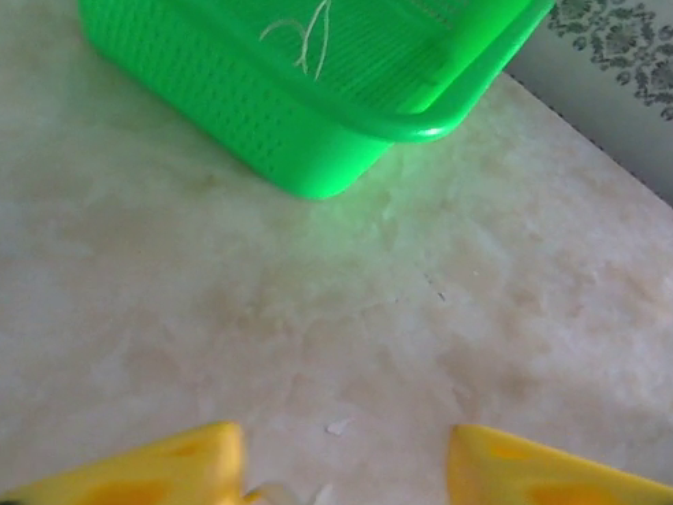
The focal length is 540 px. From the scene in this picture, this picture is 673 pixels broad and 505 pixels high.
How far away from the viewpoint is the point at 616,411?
327 mm

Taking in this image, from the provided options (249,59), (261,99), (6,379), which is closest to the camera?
(6,379)

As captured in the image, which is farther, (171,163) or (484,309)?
(484,309)

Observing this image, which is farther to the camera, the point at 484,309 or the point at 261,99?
the point at 484,309

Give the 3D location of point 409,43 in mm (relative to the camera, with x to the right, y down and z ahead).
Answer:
(68, -194, 498)

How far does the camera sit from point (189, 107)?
0.309 m

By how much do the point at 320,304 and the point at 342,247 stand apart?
0.046 metres

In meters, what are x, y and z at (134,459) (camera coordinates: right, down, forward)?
(-0.029, 0.029, 0.076)

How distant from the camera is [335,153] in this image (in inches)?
10.82

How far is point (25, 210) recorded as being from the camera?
252 mm

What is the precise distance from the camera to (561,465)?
7.5cm

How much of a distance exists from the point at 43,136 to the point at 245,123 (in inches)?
4.15

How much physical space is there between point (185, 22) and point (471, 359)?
0.758 feet

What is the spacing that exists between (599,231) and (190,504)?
45.1 centimetres

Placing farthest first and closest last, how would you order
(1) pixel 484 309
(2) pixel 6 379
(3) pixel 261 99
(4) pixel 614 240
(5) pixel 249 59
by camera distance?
(4) pixel 614 240, (1) pixel 484 309, (3) pixel 261 99, (5) pixel 249 59, (2) pixel 6 379

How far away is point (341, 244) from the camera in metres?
0.319

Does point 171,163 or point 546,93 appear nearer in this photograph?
point 171,163

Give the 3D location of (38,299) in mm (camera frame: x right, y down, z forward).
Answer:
(-127, 20, 230)

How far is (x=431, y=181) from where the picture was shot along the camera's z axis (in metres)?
0.392

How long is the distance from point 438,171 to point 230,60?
0.645 feet

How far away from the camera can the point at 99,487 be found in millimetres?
71

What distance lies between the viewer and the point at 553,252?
400mm

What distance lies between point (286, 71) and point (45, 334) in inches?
5.88
